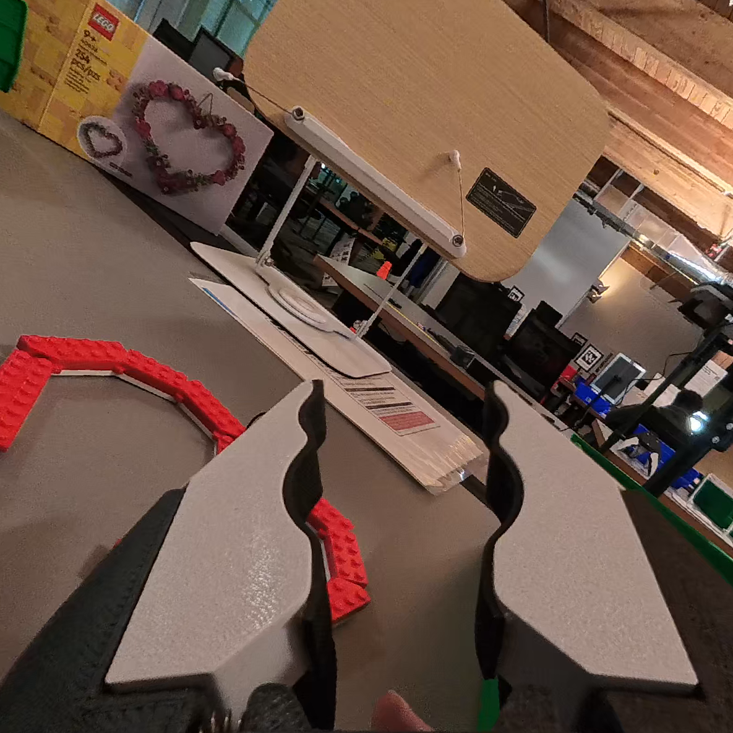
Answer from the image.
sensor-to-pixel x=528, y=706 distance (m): 0.052
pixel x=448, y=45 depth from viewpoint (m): 0.543
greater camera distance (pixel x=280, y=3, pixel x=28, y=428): pixel x=280, y=3
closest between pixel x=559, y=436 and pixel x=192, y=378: pixel x=559, y=436
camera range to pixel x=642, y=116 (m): 5.100
